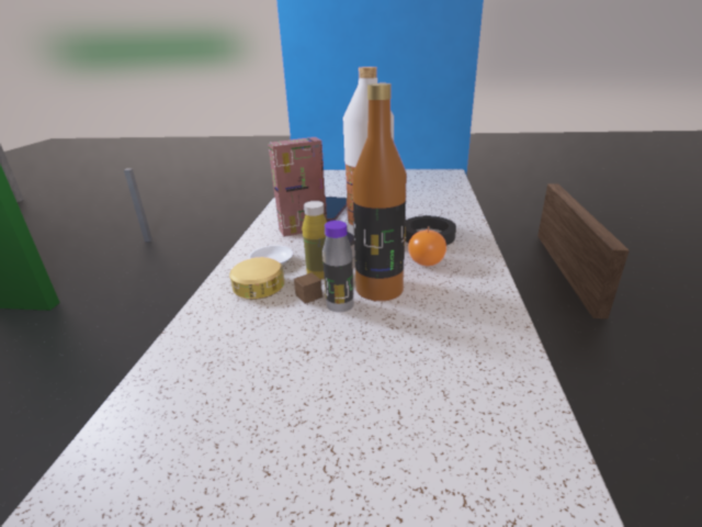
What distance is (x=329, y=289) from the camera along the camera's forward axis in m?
0.60

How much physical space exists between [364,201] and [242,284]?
0.23 meters

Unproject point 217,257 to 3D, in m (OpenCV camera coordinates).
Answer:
(-0.719, -0.033, 2.251)

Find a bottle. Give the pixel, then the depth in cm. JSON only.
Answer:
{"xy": [380, 204], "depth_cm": 56.1}

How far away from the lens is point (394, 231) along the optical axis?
1.917 ft

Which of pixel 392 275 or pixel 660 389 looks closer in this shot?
pixel 392 275

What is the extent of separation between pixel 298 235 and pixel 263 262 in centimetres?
19.2

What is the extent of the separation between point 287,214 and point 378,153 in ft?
1.12

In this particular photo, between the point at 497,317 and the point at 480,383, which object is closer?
the point at 480,383

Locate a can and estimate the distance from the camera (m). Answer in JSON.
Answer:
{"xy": [257, 278], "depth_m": 0.638}

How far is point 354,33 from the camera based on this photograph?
1.12 m

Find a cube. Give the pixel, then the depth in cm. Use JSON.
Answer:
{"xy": [308, 288], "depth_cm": 62.6}

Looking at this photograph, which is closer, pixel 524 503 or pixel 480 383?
pixel 524 503

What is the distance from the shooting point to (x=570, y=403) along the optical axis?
4.199ft

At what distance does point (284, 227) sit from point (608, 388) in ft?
3.83

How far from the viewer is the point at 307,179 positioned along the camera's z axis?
2.705 feet

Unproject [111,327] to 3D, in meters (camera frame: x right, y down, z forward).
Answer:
(-0.984, 0.263, 1.712)

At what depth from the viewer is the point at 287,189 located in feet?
2.68

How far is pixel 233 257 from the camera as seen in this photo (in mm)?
783

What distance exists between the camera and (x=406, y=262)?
2.429ft
